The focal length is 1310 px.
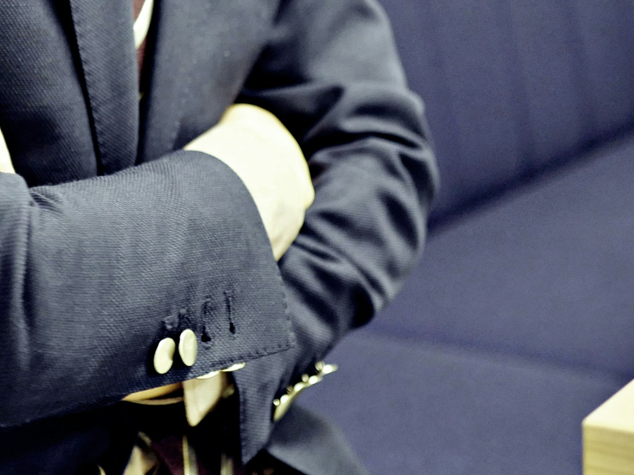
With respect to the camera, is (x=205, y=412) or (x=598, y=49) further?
(x=598, y=49)

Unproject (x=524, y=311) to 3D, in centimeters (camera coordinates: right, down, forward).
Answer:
(25, 9, 159)

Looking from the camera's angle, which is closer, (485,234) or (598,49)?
(485,234)

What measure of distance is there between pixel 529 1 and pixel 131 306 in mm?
1585

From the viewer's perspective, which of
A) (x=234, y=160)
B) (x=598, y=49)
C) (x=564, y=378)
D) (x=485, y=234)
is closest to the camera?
(x=234, y=160)

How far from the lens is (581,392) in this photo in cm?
139

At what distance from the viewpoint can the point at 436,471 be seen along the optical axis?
1.24 meters

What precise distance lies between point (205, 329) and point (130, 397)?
73 mm

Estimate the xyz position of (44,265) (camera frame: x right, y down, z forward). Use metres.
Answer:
(-0.15, 0.02, 0.69)

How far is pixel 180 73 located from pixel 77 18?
110 mm

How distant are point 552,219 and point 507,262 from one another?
19 cm

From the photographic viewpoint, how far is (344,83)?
0.99 m

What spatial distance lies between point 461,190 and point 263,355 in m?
1.21

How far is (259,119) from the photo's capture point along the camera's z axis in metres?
0.94

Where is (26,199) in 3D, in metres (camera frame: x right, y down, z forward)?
(-0.16, -0.02, 0.70)

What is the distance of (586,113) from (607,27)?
0.19m

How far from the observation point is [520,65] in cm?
212

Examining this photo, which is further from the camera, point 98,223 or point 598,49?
point 598,49

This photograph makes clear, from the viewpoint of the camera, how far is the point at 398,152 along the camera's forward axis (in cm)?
99

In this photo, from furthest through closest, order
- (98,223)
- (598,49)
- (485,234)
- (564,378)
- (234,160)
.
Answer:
(598,49), (485,234), (564,378), (234,160), (98,223)

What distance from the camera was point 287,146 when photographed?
0.92 meters

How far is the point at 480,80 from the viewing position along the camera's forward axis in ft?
6.63

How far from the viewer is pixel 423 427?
1323 mm
